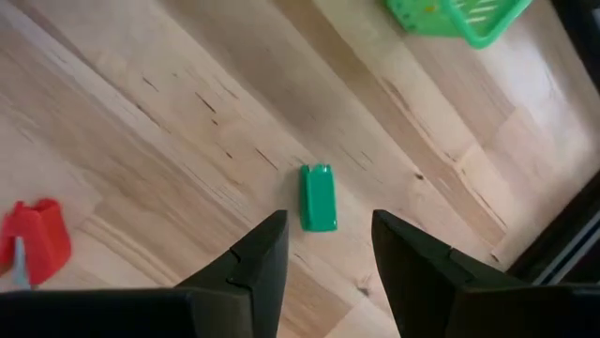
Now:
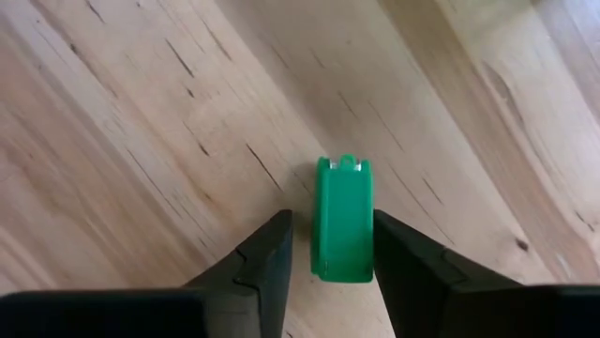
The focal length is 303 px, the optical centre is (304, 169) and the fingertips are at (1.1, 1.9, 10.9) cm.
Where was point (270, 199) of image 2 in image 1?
[275, 180]
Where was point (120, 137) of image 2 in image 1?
[176, 156]
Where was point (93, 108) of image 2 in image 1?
[157, 142]
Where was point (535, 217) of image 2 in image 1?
[424, 160]
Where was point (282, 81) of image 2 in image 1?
[271, 109]
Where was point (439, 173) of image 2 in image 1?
[368, 146]
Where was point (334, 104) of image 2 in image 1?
[303, 116]
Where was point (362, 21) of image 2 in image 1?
[310, 64]
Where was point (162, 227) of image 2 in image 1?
[212, 207]
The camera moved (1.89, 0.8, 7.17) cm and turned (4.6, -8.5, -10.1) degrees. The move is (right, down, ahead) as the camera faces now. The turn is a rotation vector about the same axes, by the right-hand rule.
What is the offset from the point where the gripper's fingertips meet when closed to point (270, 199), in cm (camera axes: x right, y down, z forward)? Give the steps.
In image 1: (275, 180)
Lens distortion: small
With the camera's turn undone = (275, 180) rotated by (-4.6, 8.5, 10.1) degrees = (316, 203)
Disparity in x = 316 - 270 = 46 px
Pixels from centre = 316 - 304 = 12 px
Depth = (focal length * move right - pixels from centre * move ahead) / disparity = (303 * 1.89 - 12 * 7.17) / 46 = (572.67 - 86.04) / 46 = 486.63 / 46 = 10.6 cm
Right of the camera = (x - centre x) * depth / focal length = (270 - 304) * 10.6 / 303 = -1.2 cm
Down from the camera = (y - centre y) * depth / focal length = (199 - 169) * 10.6 / 303 = 1.0 cm
Offset = (right, down, depth) - fingertips = (-1.2, 1.0, 10.6) - (1.1, 1.9, 10.9) = (-2.3, -0.9, -0.3) cm
Between the fingers? maybe
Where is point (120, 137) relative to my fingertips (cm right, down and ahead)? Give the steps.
In image 1: (176, 156)
Lens distortion: small
With the camera's turn undone = (176, 156) rotated by (-4.6, 8.5, 10.1) degrees = (228, 163)
Disparity in x = 228 - 120 = 108 px
Pixels from centre = 228 - 304 = -76 px
Depth = (focal length * move right - pixels from centre * move ahead) / disparity = (303 * 1.89 - (-76) * 7.17) / 108 = (572.67 - (-544.92)) / 108 = 1117.59 / 108 = 10.3 cm
Right of the camera = (x - centre x) * depth / focal length = (120 - 304) * 10.3 / 303 = -6.3 cm
Down from the camera = (y - centre y) * depth / focal length = (137 - 169) * 10.3 / 303 = -1.1 cm
Offset = (right, down, depth) - fingertips = (-6.3, -1.1, 10.3) - (1.1, 1.9, 10.9) = (-7.4, -3.0, -0.6) cm
Between the fingers? no
